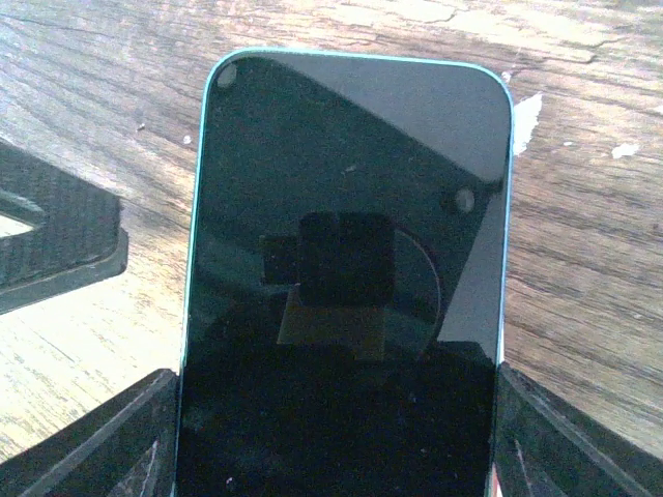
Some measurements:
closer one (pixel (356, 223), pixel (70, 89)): Pixel (356, 223)
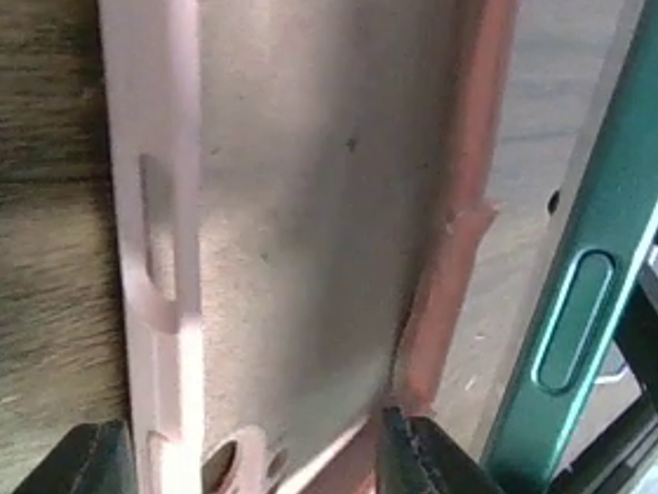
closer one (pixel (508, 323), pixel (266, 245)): Pixel (266, 245)
